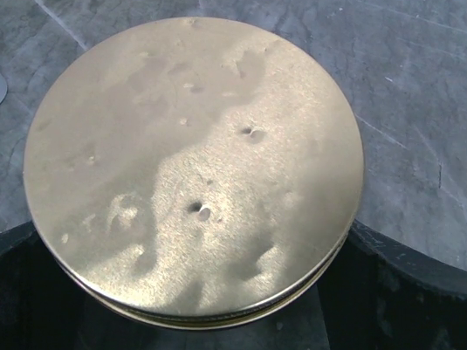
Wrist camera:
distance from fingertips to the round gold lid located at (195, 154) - 6.4 cm.
